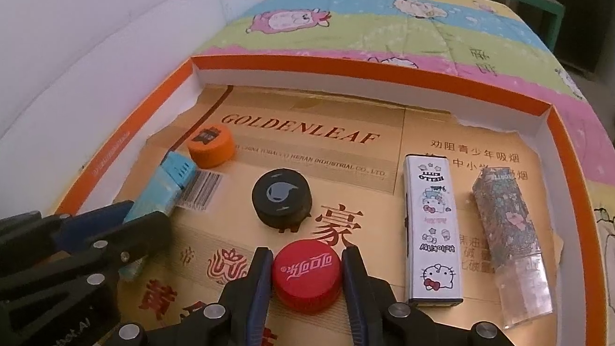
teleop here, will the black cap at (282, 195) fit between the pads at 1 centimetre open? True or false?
false
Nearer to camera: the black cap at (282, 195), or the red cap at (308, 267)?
red cap
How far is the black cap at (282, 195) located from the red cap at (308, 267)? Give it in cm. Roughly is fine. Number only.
4
